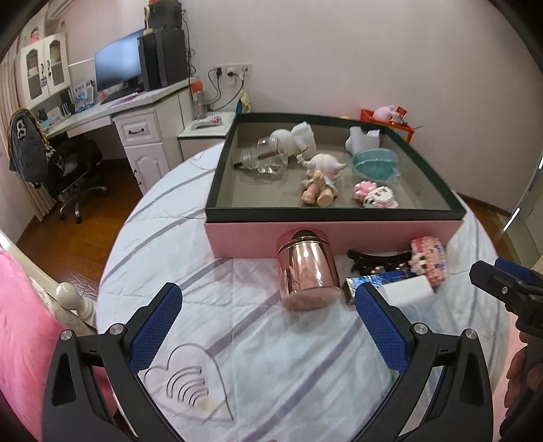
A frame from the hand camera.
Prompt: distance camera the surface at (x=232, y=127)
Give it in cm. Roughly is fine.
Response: ~28 cm

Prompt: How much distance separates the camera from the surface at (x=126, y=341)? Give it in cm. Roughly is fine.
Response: ~6 cm

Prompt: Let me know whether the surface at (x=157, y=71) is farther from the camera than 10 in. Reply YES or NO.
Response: YES

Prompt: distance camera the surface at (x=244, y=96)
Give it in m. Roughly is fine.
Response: ~1.08 m

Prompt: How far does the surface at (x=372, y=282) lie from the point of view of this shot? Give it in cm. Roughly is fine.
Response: ~16 cm

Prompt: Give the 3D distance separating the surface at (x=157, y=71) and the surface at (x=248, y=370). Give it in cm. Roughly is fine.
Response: ~130 cm

